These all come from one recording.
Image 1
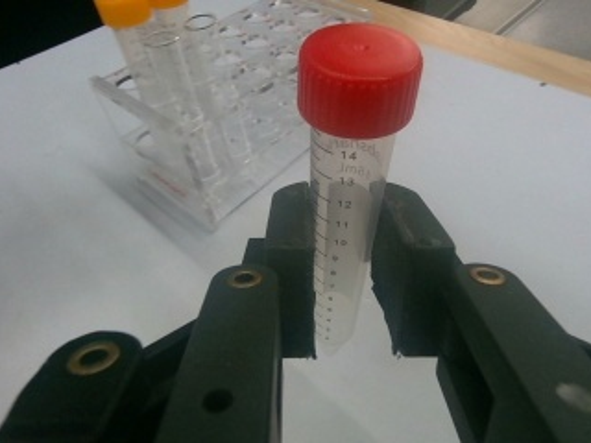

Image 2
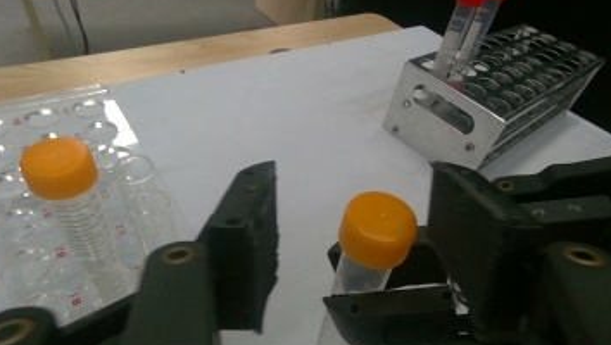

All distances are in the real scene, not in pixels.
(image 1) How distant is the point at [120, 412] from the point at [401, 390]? Around 15 cm, point to point.
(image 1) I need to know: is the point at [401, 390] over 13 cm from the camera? Yes.
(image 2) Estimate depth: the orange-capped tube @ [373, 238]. I'd say 10 cm.
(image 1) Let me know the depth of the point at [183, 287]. Depth: 22 cm.
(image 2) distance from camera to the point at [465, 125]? Maybe 32 cm.
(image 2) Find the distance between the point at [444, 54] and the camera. That's 34 cm.
